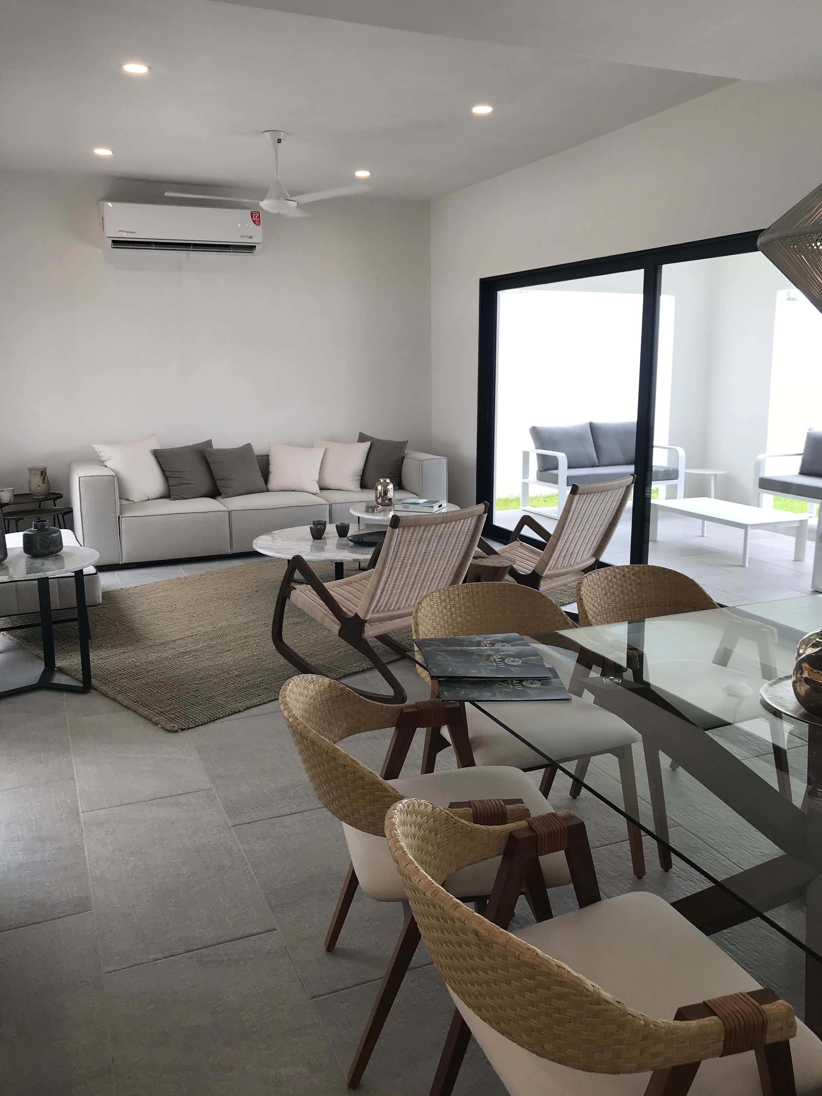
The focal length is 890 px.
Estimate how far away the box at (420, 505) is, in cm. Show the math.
Opposite edges: (397, 503), (446, 507)
Actual size ≈ 35.7 cm
Size in pixels = √((446 − 397)² + (507 − 503)²) = 49 px
Depth = focal length × actual size / size in pixels = 890 × 35.7 / 49 = 648.4 cm
